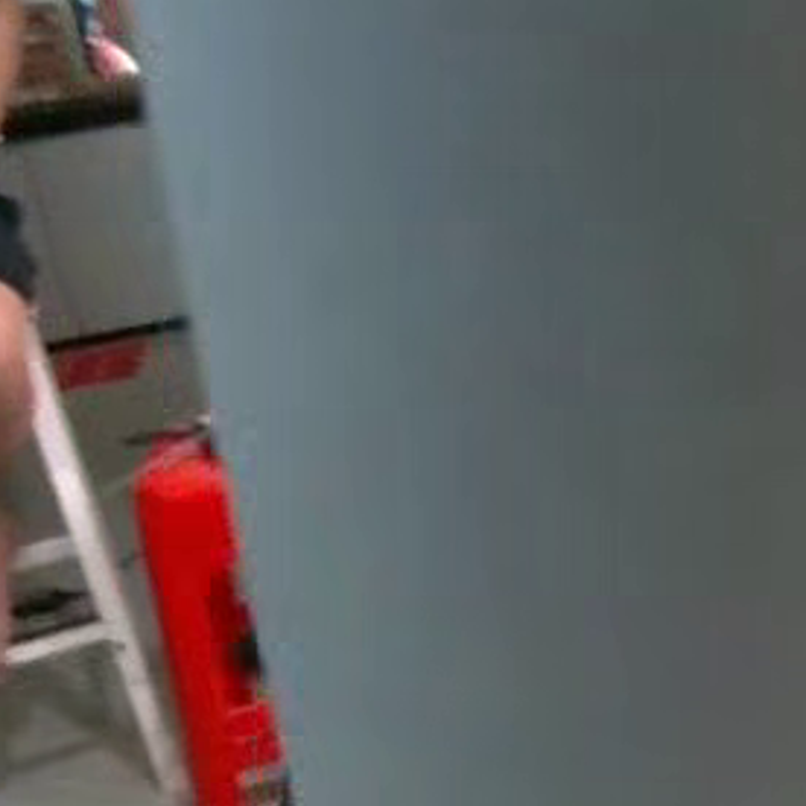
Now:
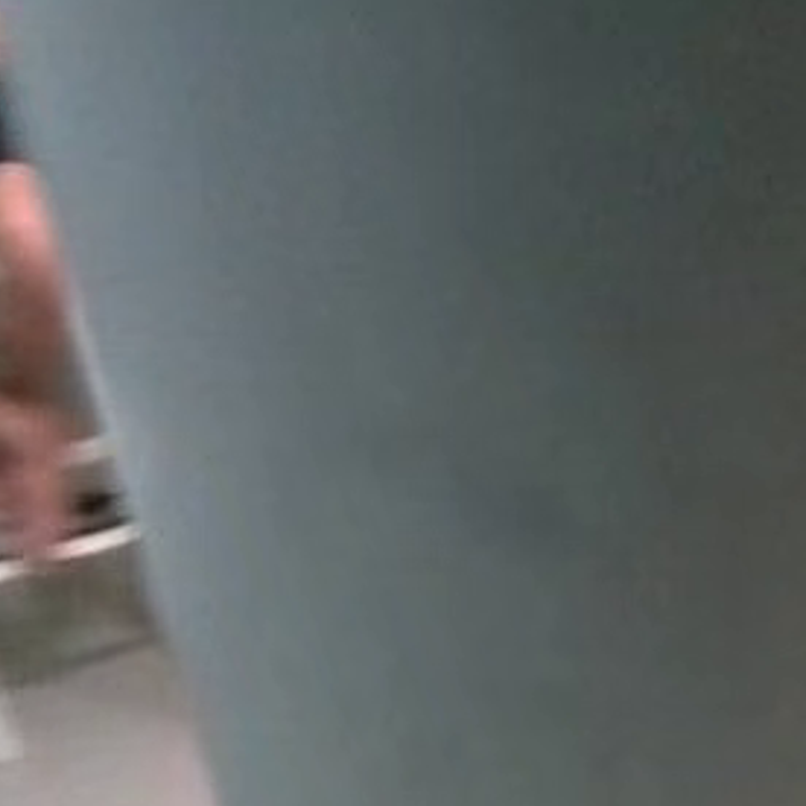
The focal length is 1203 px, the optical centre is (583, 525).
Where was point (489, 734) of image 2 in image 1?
out of view
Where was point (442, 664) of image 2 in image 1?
out of view
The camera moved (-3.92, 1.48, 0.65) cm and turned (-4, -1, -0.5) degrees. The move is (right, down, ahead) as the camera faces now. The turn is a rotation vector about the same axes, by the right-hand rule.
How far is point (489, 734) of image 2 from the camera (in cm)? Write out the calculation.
Same point in image 1: out of view, so can't triangulate
Estimated depth ~ 4.9 cm
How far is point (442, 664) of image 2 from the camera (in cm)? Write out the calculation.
Same point in image 1: out of view, so can't triangulate
Estimated depth ~ 4.8 cm
